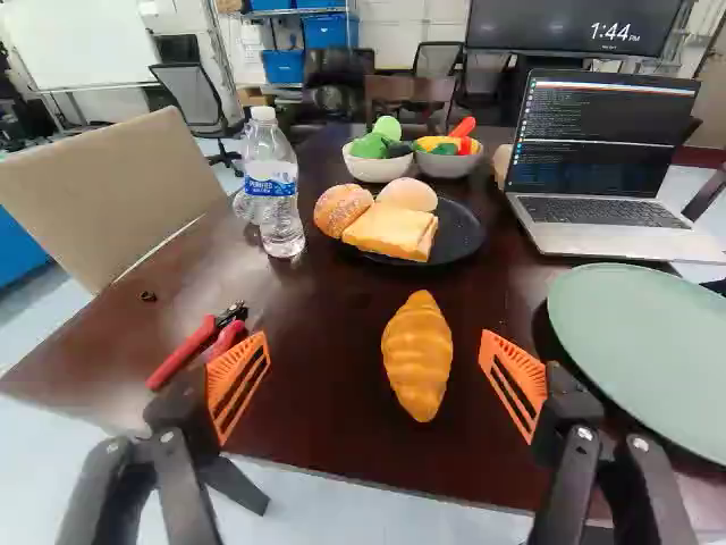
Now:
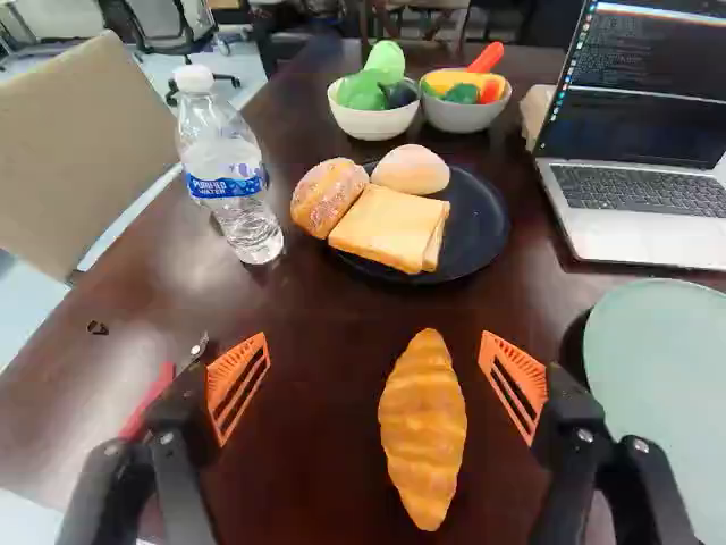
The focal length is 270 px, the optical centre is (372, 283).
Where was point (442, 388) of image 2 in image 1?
[432, 318]
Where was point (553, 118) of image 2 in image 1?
[515, 162]
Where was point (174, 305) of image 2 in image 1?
[214, 283]
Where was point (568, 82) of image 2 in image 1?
[522, 136]
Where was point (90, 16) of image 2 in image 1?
[137, 106]
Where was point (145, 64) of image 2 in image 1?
hidden
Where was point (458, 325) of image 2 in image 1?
[447, 296]
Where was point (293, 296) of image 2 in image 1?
[311, 278]
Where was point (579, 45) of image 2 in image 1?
[526, 110]
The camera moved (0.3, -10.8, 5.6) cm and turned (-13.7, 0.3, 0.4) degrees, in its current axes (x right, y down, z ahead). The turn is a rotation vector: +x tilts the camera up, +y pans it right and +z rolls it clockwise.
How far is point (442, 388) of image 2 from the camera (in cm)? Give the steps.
In image 1: (432, 318)
Lens distortion: small
Without the rotation = (432, 318) rotated by (13.7, -0.3, -0.4) degrees = (430, 253)
Disparity in y = 253 - 388 = -135 px
Pixels from centre = 253 - 283 = -30 px
Depth = (focal length * move down - pixels from centre * move ahead) / disparity = (270 * (-10.8) - (-30) * 5.6) / (-135) = (-2916 - (-168)) / (-135) = -2748 / (-135) = 20.4 cm
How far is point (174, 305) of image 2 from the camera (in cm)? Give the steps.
In image 1: (214, 283)
Lens distortion: small
Without the rotation = (214, 283) rotated by (13.7, -0.3, -0.4) degrees = (207, 218)
Disparity in y = 218 - 305 = -87 px
Pixels from centre = 218 - 283 = -65 px
Depth = (focal length * move down - pixels from centre * move ahead) / disparity = (270 * (-10.8) - (-65) * 5.6) / (-87) = (-2916 - (-364)) / (-87) = -2552 / (-87) = 29.3 cm
